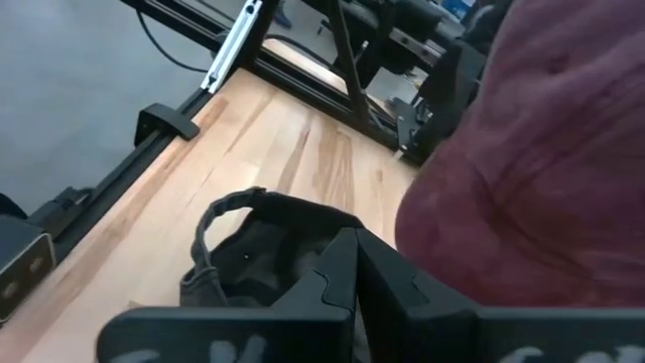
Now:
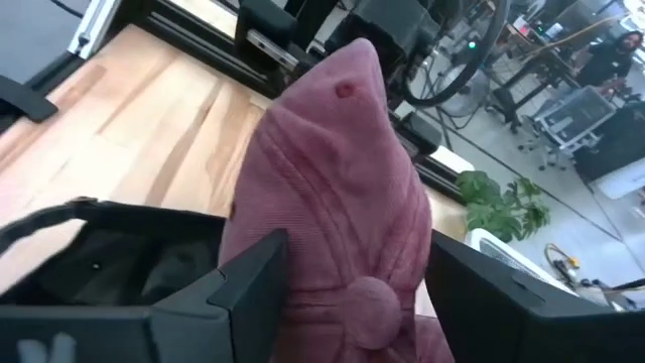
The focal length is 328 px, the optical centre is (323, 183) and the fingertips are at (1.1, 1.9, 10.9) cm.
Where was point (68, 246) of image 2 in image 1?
[238, 230]
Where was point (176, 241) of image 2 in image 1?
[311, 235]
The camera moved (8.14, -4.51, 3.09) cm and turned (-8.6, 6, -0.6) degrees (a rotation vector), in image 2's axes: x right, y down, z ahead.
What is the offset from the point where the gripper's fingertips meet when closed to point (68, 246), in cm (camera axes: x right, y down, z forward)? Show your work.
In image 1: (238, 230)
Lens distortion: small
Without the rotation = (238, 230) rotated by (8.6, -6, 0.6) degrees = (201, 180)
Shift in x = 201 − 68 = 133 px
Pixels from centre = 201 − 323 = -122 px
Depth = (focal length × move right − pixels from centre × move ahead) / shift = (328 × 8.14 − (-122) × 3.09) / 133 = (2669.92 − (-376.98)) / 133 = 3046.9 / 133 = 22.9 cm
Right of the camera ≈ -18.1 cm
Down from the camera ≈ 4.5 cm
Offset = (right, down, depth) − fingertips = (-18.1, 4.5, 22.9) − (1.1, 1.9, 10.9) = (-19.2, 2.6, 12.0) cm
Between the fingers? no
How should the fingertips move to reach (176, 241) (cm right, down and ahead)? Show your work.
In image 1: (311, 235)
Lens distortion: small
Without the rotation = (311, 235) rotated by (8.6, -6, 0.6) degrees = (276, 185)
Shift in x = 276 − 176 = 100 px
Pixels from centre = 276 − 323 = -47 px
Depth = (focal length × move right − pixels from centre × move ahead) / shift = (328 × 8.14 − (-47) × 3.09) / 100 = (2669.92 − (-145.23)) / 100 = 2815.15 / 100 = 28.2 cm
Right of the camera = (x − centre x) × depth / focal length = (176 − 323) × 28.2 / 328 = -12.6 cm
Down from the camera = (y − centre y) × depth / focal length = (241 − 183) × 28.2 / 328 = 5.0 cm
Offset = (right, down, depth) − fingertips = (-12.6, 5.0, 28.2) − (1.1, 1.9, 10.9) = (-13.7, 3.1, 17.3) cm
Between the fingers? no
